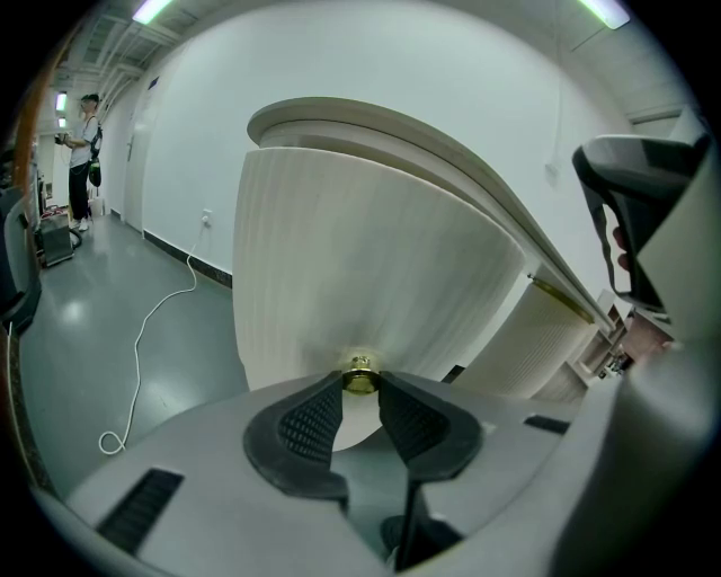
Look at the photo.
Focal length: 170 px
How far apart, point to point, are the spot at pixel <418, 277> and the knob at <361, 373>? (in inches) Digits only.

2.7

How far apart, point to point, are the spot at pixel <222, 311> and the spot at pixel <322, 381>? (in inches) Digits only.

43.9

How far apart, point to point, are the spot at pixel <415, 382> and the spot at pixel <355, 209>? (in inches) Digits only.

3.9

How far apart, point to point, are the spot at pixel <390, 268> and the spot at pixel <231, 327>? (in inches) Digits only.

41.5

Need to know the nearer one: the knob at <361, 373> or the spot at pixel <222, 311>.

knob at <361, 373>

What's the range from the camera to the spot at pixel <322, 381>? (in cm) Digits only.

8.4

